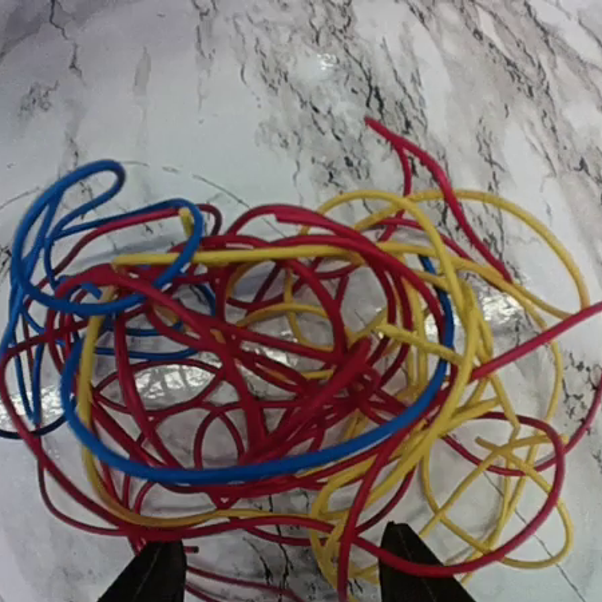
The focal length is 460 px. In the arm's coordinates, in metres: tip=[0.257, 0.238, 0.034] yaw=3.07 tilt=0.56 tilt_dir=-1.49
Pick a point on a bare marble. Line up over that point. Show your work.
Bare marble: pixel (571, 107)
Going straight down, the gripper lands at: (291, 518)
Error right in the picture ≈ 0.092 m
Error up in the picture ≈ 0.120 m
Picture right, in the arm's axes = (cos(yaw), sin(yaw)) = (cos(3.07), sin(3.07)) = (-0.997, 0.072)
Picture up, in the arm's axes = (-sin(yaw), cos(yaw)) = (-0.072, -0.997)
Move = error right · picture right + error up · picture up = 0.092 · (-0.997, 0.072) + 0.120 · (-0.072, -0.997) = (-0.100, -0.113) m
Target = tip + move = (0.257, 0.238) + (-0.100, -0.113) = (0.157, 0.125) m
Distance to move = √((-0.100)² + (-0.113)²) = 0.151 m
Lined up before moving (within 0.02 m)? 0.151 ≥ 0.02, so no
